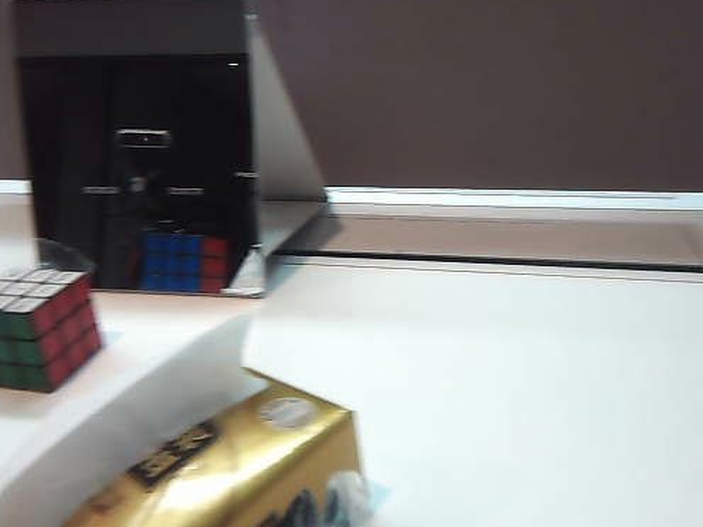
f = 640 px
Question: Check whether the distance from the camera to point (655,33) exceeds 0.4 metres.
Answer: Yes

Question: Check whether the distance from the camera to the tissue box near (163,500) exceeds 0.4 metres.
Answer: No

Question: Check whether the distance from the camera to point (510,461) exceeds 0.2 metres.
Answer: Yes

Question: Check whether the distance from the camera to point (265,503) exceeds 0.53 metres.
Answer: No

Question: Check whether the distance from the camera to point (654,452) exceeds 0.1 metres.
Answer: Yes

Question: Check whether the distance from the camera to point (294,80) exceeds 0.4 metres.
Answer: Yes

